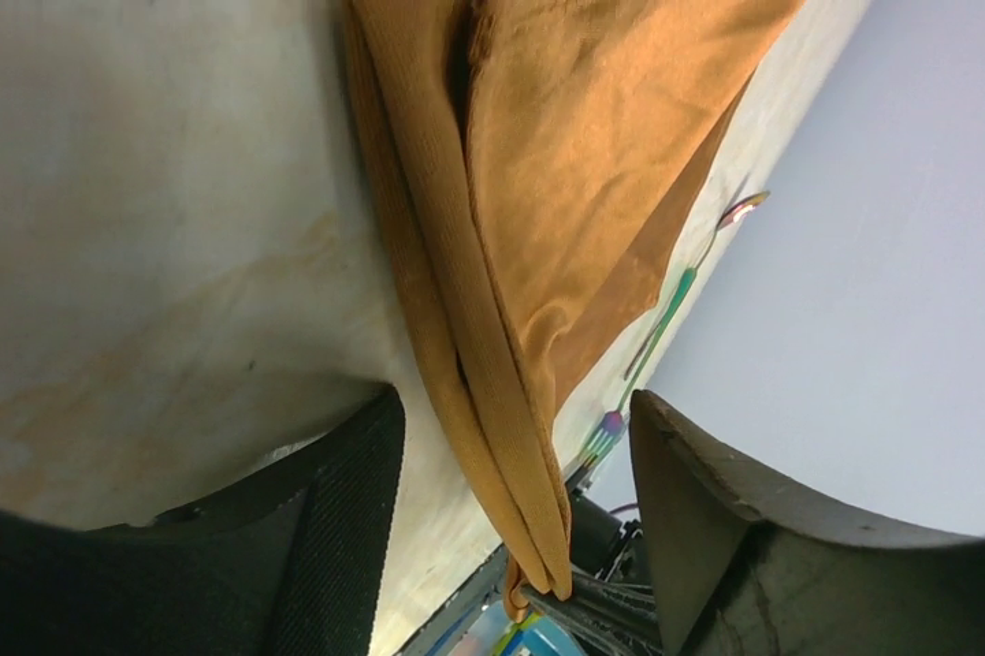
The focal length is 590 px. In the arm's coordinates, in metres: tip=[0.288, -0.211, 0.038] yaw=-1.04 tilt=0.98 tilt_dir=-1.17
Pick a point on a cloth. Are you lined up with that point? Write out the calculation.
Cloth: at (543, 105)
Where the gripper would land if lowered vertically: (516, 404)
Offset right in the picture ≈ 0.038 m
Offset up in the picture ≈ 0.057 m
Picture right, in the arm's axes = (cos(yaw), sin(yaw)) = (cos(-1.04), sin(-1.04)) = (0.506, -0.862)
Picture up, in the arm's axes = (-sin(yaw), cos(yaw)) = (0.862, 0.506)
Move = offset right · picture right + offset up · picture up = 0.038 · (0.506, -0.862) + 0.057 · (0.862, 0.506) = (0.068, -0.004) m
Goal = tip + move = (0.288, -0.211) + (0.068, -0.004) = (0.356, -0.215) m
Distance to move = √(0.068² + (-0.004)²) = 0.068 m
Lined up (within 0.02 m)? 0.068 ≥ 0.02, so no
